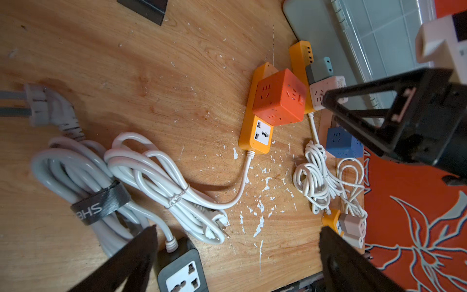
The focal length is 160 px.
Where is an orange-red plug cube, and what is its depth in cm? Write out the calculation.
Location: (281, 90)
Edges: (255, 94), (305, 100)
Span in the image = √((305 − 255)² + (100 − 94)²) = 50 px
Physical span ≈ 7.7 cm
Depth = focal length × physical span / span in the image = 160 × 7.7 / 50 = 24.6 cm
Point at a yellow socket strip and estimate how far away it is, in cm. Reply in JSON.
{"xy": [300, 52], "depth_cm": 37.2}
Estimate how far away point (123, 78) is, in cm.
19.3
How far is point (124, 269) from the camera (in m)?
0.07
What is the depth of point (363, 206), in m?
0.59
